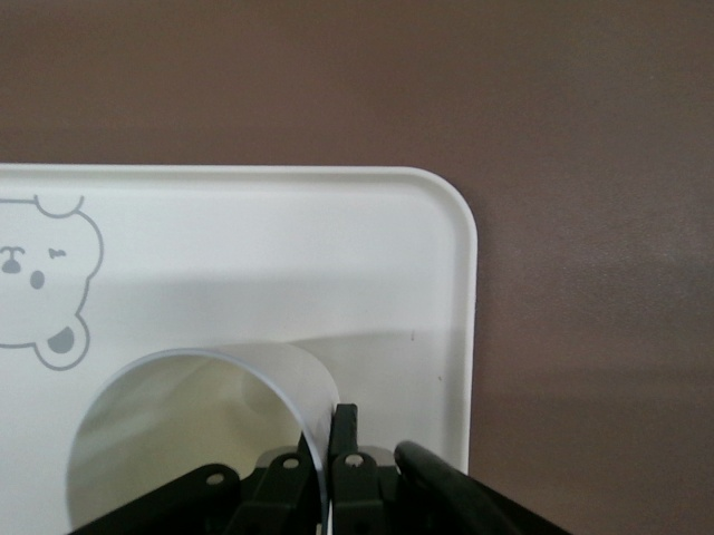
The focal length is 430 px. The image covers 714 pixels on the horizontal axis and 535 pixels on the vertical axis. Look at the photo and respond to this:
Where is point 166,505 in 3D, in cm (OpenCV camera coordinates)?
(-4.5, 5.5, 9.9)

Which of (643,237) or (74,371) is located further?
(74,371)

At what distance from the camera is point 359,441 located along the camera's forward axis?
0.201m

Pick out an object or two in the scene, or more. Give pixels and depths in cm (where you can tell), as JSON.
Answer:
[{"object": "tray", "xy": [336, 246], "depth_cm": 20.4}, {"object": "cup wall", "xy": [280, 373]}]

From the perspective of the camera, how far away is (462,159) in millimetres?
203

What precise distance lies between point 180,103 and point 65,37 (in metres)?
0.076

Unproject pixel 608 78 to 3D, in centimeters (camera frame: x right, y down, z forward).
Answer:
(11.4, -8.8, 19.6)

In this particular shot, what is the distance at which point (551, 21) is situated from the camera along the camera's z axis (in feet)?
0.656

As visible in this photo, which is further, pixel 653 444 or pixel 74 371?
pixel 74 371

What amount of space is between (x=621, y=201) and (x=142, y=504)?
0.212 m

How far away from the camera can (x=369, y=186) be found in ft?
0.663

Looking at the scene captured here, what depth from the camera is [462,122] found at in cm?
20.3

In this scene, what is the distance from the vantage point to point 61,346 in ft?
0.727

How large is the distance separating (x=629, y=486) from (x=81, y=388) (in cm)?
26.7

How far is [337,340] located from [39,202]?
6.82 inches

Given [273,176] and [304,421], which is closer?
[304,421]

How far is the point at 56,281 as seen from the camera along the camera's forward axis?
0.731 ft

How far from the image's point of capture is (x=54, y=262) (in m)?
0.223
